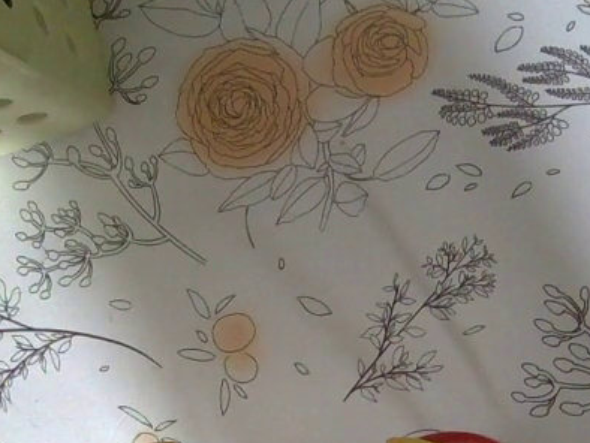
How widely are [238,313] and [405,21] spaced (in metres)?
0.09

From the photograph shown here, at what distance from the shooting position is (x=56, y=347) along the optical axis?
173 millimetres

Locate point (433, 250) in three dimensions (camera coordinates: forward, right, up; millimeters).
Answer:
(157, 37, -8)

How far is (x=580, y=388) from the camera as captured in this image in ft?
0.49

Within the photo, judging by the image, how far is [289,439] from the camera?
0.16 metres

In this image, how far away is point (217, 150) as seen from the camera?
16.9 cm

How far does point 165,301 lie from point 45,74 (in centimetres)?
7.0

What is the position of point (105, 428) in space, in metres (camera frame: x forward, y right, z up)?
(0.168, -0.056, -0.061)

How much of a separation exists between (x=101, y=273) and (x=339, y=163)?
7.7 cm

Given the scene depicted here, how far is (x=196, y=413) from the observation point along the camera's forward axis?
164 millimetres

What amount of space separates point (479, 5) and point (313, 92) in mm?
50

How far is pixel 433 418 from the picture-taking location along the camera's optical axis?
153mm

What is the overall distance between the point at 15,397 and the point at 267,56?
128 mm

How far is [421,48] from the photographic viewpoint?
0.16 metres

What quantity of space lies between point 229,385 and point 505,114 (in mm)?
105

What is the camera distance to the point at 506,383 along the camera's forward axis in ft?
0.50

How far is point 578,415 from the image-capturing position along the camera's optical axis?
0.15 m

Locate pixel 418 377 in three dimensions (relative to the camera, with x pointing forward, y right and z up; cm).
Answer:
(15.5, 3.3, -4.2)
